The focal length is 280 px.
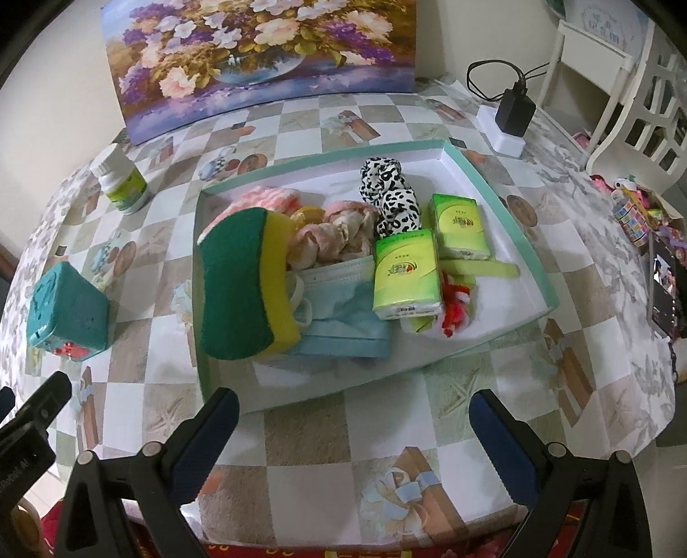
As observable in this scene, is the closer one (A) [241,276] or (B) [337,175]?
(A) [241,276]

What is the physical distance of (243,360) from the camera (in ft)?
0.655

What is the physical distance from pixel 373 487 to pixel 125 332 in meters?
0.273

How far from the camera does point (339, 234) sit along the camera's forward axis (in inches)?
7.93

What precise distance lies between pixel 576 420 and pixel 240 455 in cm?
28.7

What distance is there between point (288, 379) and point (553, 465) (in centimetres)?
17.7

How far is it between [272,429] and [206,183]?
0.990 feet

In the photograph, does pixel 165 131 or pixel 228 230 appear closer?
pixel 228 230

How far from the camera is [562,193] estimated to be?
0.979ft

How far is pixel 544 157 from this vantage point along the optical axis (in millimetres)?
343

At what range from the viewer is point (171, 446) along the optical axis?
61 mm

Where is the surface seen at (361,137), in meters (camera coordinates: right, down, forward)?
(0.023, -0.193, 0.340)

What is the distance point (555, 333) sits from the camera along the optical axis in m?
0.201

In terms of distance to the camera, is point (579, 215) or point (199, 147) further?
point (199, 147)

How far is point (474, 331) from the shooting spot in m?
0.204

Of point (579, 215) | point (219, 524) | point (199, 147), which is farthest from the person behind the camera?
point (199, 147)

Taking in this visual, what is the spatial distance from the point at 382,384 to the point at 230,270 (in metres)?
0.131

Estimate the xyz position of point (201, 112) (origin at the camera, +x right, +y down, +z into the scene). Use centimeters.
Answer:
(-27.3, -32.9, 41.6)

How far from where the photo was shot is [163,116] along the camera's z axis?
0.399 metres

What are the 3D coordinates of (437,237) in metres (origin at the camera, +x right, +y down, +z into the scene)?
(0.079, -0.037, 0.226)

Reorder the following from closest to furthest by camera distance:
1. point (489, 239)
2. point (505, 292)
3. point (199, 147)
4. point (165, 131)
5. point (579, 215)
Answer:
1. point (505, 292)
2. point (489, 239)
3. point (579, 215)
4. point (199, 147)
5. point (165, 131)

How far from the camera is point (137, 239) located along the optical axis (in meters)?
0.281

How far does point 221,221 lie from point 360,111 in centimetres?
31.8
